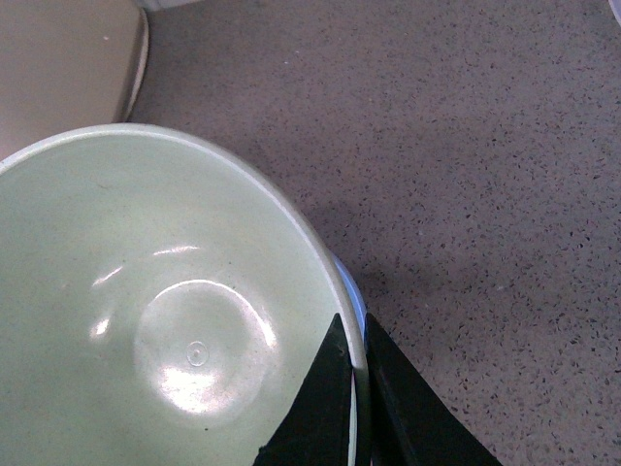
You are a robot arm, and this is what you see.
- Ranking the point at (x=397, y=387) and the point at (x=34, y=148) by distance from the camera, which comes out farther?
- The point at (x=34, y=148).
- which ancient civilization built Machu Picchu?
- The Inca built it in the 15th century.
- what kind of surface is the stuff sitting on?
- It's a grey-brown surface with small dark and light speckles.
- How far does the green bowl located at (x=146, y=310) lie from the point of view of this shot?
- 0.147 m.
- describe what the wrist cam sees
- A close-up of a pale greenish-white bowl or cup with black gripper fingers at its rim, a bit of something blue behind it, and a beige object in the top left corner, all over a speckled grey-brown surface.
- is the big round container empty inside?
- Yes, there's nothing in it.
